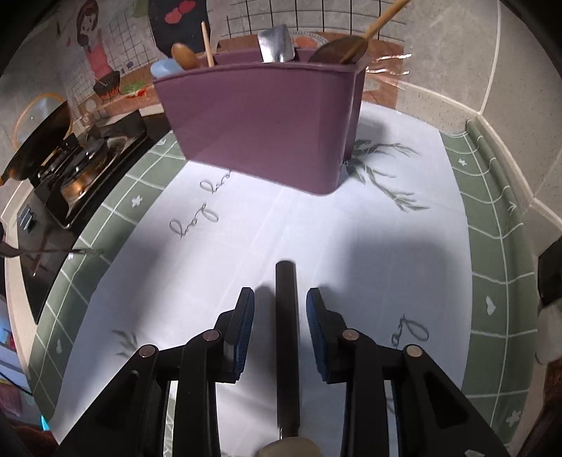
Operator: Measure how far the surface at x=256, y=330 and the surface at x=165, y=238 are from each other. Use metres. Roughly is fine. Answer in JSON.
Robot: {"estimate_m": 0.11}
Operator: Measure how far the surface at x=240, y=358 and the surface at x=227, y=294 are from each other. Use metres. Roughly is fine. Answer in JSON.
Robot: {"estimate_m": 0.07}
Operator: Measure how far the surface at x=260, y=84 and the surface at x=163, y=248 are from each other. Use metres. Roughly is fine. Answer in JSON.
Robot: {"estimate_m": 0.14}
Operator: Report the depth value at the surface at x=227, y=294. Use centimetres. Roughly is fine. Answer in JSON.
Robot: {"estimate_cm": 14}
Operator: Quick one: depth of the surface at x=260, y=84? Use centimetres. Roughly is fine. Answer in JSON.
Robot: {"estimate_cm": 11}
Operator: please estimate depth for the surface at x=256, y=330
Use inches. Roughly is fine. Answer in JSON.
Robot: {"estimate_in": 5}
